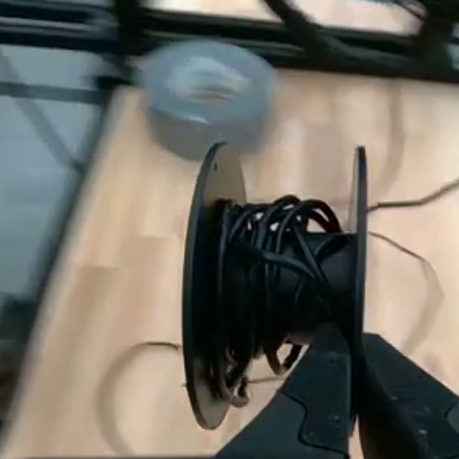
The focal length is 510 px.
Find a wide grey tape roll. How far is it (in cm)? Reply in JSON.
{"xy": [206, 81], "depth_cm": 54.3}
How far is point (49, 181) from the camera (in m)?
1.458
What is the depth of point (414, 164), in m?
0.541
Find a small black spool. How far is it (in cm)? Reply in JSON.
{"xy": [273, 286], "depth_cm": 12.1}
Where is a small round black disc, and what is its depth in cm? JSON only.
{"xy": [220, 175], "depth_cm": 12.7}
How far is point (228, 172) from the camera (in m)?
0.134
